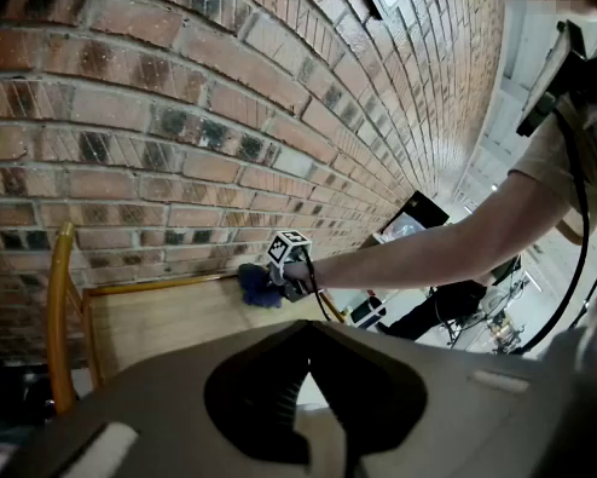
Input: Could you estimate how far pixel (x=320, y=93) is from the camera? Use a full sentence.
Output: Pixel (x=320, y=93) has a depth from the camera of 30.8 cm.
Input: Could you estimate how far pixel (x=416, y=219) is from the camera? Use a full sentence.
Output: Pixel (x=416, y=219) has a depth from the camera of 130.3 cm.
Input: Could you estimate how far pixel (x=291, y=283) is from the camera? Use a full sentence.
Output: Pixel (x=291, y=283) has a depth from the camera of 40.6 cm.
Input: Could you estimate how far pixel (x=179, y=189) is from the camera? Use a full sentence.
Output: Pixel (x=179, y=189) has a depth from the camera of 29.7 cm.
Input: Could you estimate how far pixel (x=432, y=264) is from the camera? Use a full sentence.
Output: Pixel (x=432, y=264) has a depth from the camera of 24.9 cm.
Input: Could you estimate how far pixel (x=171, y=235) is from the camera? Use a full sentence.
Output: Pixel (x=171, y=235) has a depth from the camera of 35.6 cm.
